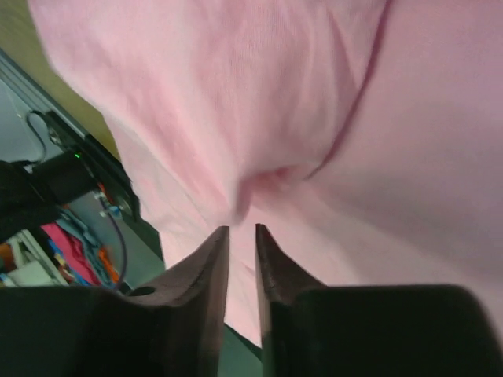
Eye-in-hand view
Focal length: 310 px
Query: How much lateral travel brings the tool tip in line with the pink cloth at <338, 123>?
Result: Right: 1.5 inches.
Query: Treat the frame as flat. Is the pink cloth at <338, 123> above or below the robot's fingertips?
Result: Above.
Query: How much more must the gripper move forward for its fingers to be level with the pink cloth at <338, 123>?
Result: About 0.7 inches.
